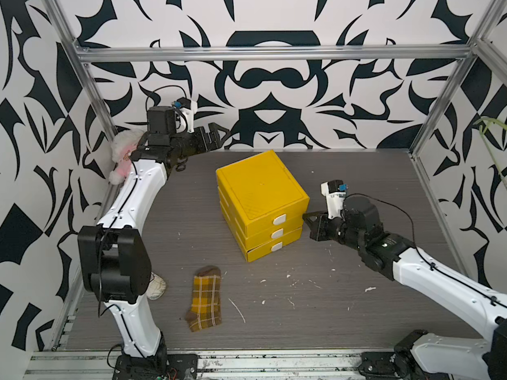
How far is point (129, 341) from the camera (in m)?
0.601
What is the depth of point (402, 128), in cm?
120.1
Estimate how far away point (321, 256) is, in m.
0.949
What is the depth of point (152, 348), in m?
0.634
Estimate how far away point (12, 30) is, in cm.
71.6
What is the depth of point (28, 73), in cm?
77.2
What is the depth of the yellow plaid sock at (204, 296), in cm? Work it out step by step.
Opposite edges: (204, 264), (204, 329)
Actual span ~ 17.5 cm
Apparent span = 329 - 264 = 65 px
Focal length ~ 310 px
Distance from the camera = focal length * actual span / apparent span = 310 * 17.5 / 65 = 83.5 cm
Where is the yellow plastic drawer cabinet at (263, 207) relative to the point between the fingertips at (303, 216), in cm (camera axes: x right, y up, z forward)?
-10.8, 2.6, -2.8
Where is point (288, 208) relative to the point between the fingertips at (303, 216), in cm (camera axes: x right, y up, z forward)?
-4.5, 2.3, -3.0
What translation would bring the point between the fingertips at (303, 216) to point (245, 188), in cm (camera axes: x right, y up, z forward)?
-15.6, 7.4, 0.8
